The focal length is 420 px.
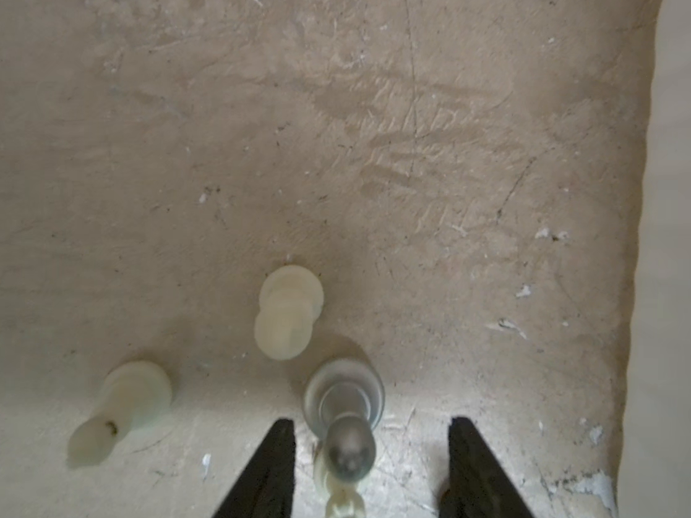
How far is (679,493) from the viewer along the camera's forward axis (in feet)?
0.367

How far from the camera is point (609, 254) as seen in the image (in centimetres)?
14.2

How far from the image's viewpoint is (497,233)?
0.457 feet

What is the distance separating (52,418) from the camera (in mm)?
138

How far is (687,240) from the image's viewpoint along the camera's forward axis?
4.35 inches

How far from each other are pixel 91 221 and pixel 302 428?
8.9cm

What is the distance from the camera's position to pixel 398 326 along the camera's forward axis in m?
0.141

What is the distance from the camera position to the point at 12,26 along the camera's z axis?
0.126 meters

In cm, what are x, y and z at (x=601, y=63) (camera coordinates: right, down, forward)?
(9.2, -6.5, 13.6)

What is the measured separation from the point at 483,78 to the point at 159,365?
5.37 inches

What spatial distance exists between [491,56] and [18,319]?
168 millimetres

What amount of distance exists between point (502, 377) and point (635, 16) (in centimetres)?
13.0

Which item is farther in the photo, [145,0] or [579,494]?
[579,494]

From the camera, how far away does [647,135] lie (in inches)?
5.27

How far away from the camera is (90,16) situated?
0.126 m

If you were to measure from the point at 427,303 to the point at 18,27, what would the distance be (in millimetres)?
149

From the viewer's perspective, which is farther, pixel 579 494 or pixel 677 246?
pixel 579 494

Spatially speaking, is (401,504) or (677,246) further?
(401,504)

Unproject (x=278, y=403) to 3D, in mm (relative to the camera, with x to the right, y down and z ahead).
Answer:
(-20, 42, 141)

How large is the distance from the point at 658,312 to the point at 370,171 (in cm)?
9.9

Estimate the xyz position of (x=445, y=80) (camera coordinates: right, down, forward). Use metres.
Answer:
(0.034, -0.057, 0.133)
